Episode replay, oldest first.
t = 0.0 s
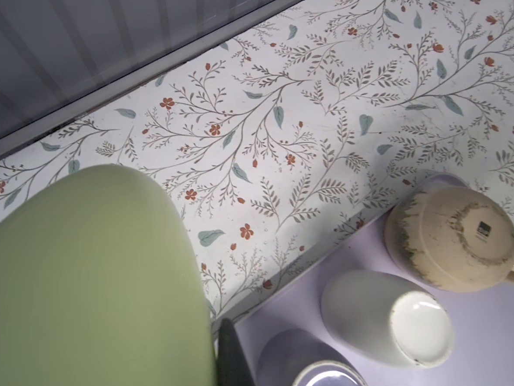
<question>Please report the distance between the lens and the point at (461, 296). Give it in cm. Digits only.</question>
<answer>39.8</answer>
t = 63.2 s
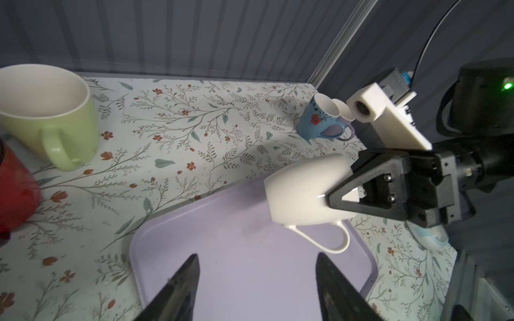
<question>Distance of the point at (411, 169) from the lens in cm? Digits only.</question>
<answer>18.8</answer>
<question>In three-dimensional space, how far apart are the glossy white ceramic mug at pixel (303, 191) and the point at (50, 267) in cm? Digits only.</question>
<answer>29.3</answer>
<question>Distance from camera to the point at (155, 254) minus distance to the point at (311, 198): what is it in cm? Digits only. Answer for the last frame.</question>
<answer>3.3</answer>
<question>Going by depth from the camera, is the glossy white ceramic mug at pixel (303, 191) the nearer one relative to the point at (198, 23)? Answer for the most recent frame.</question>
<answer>Yes.</answer>
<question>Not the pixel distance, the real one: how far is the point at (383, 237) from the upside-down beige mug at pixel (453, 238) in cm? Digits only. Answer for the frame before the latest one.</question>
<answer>8.7</answer>
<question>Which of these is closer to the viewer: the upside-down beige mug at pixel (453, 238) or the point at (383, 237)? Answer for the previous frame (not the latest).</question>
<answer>upside-down beige mug at pixel (453, 238)</answer>
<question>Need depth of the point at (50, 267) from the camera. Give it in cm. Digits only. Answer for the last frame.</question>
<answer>19.9</answer>
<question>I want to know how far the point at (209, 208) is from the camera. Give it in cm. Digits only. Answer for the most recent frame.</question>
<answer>30.2</answer>
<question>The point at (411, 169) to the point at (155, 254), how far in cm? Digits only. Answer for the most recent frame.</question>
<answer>31.9</answer>
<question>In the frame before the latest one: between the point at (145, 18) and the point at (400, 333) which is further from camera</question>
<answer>point at (145, 18)</answer>
